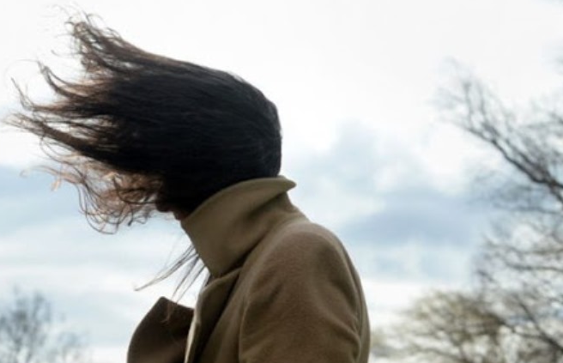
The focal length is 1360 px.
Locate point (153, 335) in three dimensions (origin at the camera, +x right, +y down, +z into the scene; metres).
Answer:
(-0.23, 0.27, 2.42)

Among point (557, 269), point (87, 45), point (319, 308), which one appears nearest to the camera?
point (319, 308)

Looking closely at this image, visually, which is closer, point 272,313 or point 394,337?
point 272,313

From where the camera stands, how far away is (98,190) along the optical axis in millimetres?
2433

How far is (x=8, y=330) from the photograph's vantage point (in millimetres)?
29376

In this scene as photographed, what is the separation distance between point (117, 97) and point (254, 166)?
0.25 meters

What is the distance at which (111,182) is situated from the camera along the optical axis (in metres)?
2.35

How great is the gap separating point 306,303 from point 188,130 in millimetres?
355

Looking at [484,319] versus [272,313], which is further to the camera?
[484,319]

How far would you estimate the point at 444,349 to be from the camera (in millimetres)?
23537

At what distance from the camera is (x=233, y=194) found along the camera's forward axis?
2.18 meters

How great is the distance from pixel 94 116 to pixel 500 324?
21584 millimetres

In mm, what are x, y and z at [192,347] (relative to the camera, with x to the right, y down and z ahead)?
(-143, 267, 2187)

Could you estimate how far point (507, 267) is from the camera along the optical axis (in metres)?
23.5

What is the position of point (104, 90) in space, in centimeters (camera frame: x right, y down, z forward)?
(-29, -15, 224)

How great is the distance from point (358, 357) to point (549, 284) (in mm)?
21584

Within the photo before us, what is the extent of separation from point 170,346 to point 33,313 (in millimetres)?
28044

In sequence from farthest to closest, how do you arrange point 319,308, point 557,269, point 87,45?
point 557,269, point 87,45, point 319,308

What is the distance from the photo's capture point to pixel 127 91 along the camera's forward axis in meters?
2.22

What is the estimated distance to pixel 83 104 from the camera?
225 centimetres

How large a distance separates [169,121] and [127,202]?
0.21 m

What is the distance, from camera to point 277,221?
2.23 meters

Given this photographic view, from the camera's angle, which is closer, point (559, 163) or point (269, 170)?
point (269, 170)
